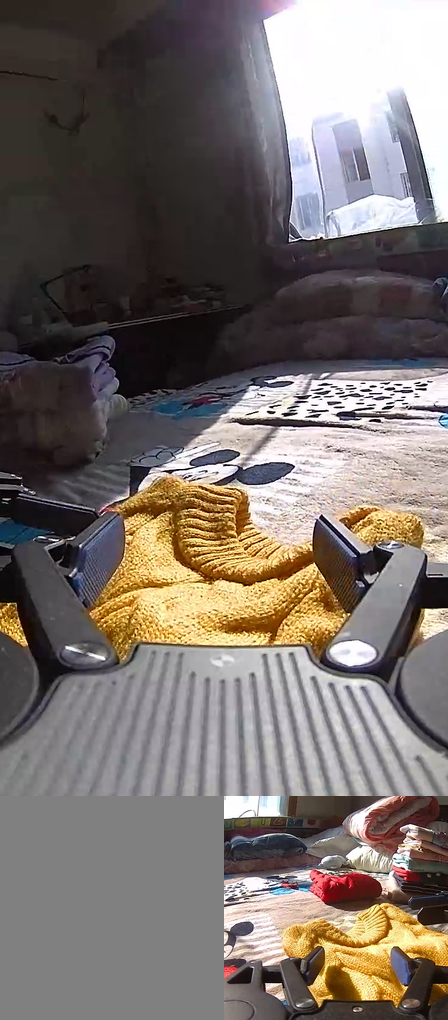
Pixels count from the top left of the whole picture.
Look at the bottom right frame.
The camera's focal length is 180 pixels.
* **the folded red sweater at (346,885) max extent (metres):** 0.231
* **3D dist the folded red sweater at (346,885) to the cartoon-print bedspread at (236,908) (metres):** 0.321
